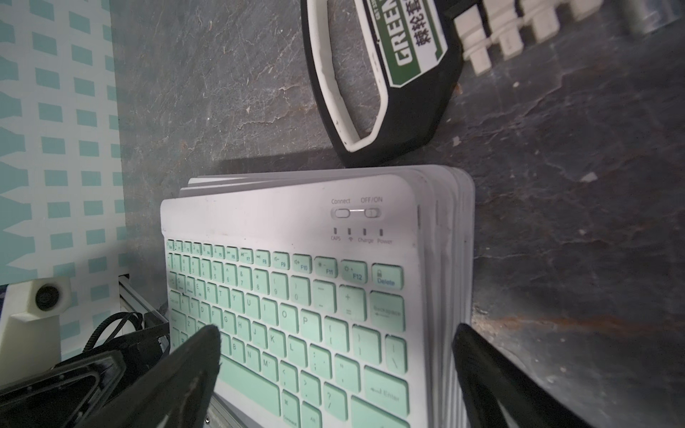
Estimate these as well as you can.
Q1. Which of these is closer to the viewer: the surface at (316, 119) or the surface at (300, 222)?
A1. surface at (300, 222)

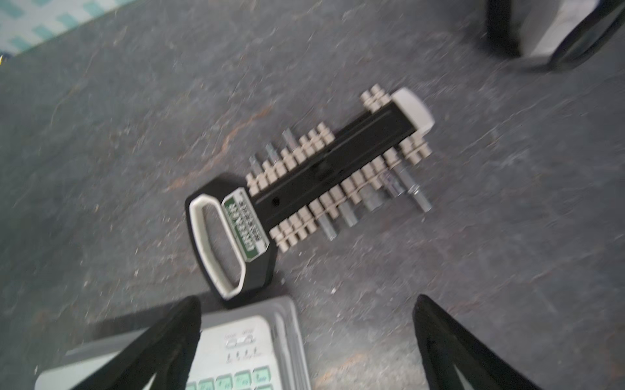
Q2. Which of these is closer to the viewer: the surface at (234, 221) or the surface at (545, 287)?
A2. surface at (545, 287)

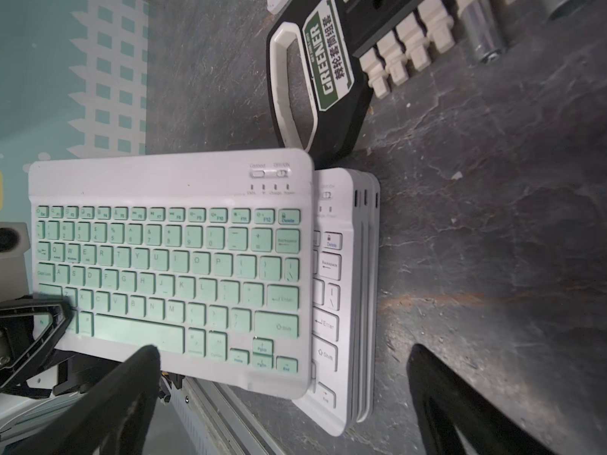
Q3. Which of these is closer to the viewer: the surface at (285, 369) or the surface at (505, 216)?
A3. surface at (505, 216)

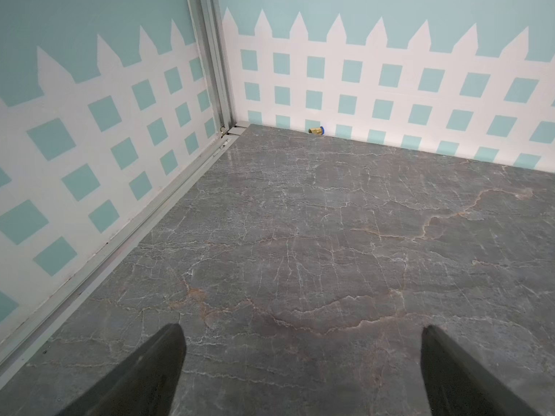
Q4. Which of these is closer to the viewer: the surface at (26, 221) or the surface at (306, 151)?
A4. surface at (26, 221)

